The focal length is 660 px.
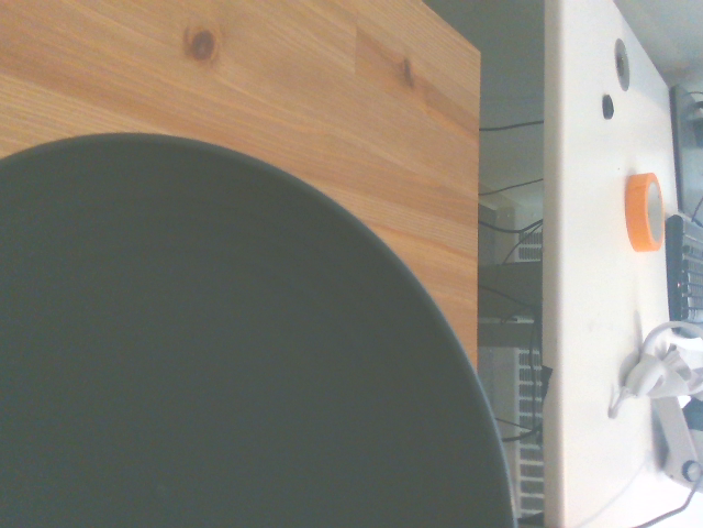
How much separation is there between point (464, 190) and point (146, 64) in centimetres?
32.1

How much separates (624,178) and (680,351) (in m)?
0.321

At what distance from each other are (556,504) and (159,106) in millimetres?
557

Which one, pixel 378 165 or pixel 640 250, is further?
pixel 640 250

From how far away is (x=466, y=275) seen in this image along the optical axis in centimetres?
56.0

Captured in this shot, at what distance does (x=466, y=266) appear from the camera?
56.1cm

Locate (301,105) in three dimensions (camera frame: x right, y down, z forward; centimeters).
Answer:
(-3.0, -9.4, 39.4)

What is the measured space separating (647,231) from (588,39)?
0.275m

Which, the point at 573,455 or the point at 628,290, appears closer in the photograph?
the point at 573,455

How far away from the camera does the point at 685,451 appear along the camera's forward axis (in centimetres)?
98.9

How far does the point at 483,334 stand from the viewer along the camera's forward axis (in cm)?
91.6

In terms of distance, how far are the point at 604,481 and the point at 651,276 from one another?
14.57 inches

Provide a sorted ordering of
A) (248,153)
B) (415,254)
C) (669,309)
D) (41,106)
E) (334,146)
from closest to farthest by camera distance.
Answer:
(41,106), (248,153), (334,146), (415,254), (669,309)

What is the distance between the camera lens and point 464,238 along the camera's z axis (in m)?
0.559

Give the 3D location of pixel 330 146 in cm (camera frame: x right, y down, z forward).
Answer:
(-1.3, -7.3, 41.5)

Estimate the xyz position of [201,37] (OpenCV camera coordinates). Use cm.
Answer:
(-7.4, -11.2, 33.3)

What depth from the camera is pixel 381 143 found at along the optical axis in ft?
1.520

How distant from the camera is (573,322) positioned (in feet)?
2.346

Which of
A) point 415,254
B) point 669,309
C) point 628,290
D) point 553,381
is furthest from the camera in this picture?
point 669,309

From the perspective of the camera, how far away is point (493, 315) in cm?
91.1

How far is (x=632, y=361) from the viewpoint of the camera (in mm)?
894

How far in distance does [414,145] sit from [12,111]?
30.3 centimetres

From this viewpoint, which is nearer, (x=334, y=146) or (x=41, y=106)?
(x=41, y=106)
